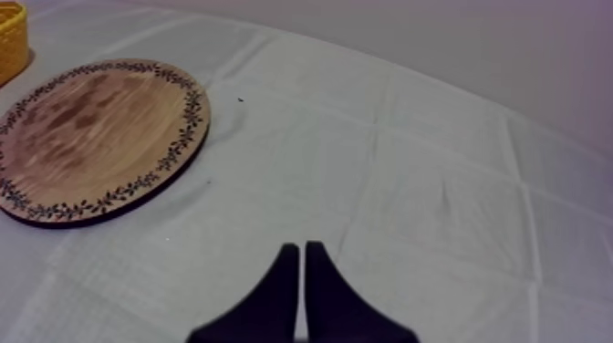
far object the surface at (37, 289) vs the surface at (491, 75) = the surface at (491, 75)
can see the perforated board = 0
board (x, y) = (90, 137)
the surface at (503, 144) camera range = 0.491 m
